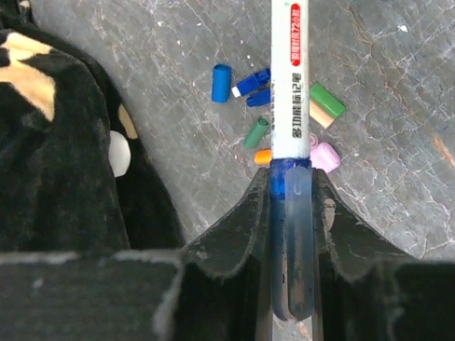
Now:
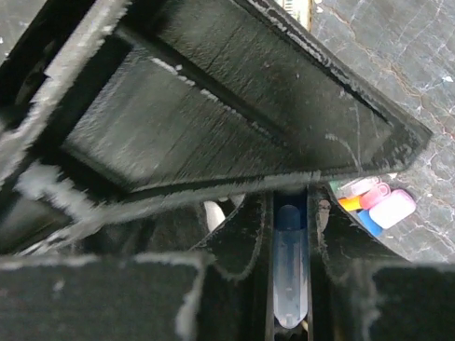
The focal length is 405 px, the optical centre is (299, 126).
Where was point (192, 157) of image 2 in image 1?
out of view
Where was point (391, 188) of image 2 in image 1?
[318, 141]
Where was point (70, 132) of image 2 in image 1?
out of view
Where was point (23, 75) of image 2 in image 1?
out of view
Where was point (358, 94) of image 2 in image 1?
moved
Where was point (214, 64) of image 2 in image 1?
out of view
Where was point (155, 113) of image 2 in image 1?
out of view
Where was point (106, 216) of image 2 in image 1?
moved
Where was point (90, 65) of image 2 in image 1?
out of view
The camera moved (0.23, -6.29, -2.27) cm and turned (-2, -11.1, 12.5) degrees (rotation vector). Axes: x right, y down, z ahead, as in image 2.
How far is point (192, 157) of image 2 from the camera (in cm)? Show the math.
Match in image 1: out of view, so can't triangulate
Estimated depth ≈ 9.6 cm
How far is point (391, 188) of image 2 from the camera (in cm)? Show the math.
Match in image 1: (318, 141)
Lens distortion: small
Without the rotation = (318, 141) rotated by (2, 11.1, -12.5) degrees = (399, 114)
Disparity in y = 114 − 188 = -74 px
Pixels from centre = 114 − 126 = -12 px
Depth = (focal length × move down − pixels from centre × move ahead) / disparity = (405 × (-6.29) − (-12) × (-2.27)) / (-74) = (-2547.45 − 27.24) / (-74) = -2574.69 / (-74) = 34.8 cm
